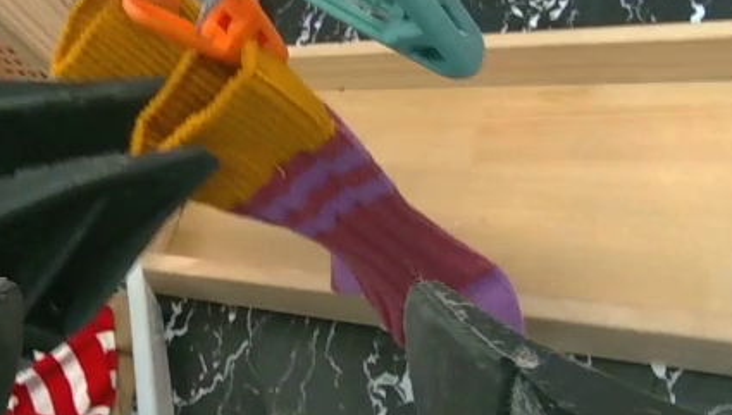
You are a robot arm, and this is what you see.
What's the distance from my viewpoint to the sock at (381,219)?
Roughly 29.4 cm.
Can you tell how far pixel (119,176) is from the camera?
The camera is 21.2 cm from pixel (119,176).
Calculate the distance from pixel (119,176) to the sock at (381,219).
Estimated: 11.4 cm.
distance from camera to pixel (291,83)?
Close to 22.9 cm.
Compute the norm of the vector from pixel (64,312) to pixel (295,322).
Roughly 37.0 cm.
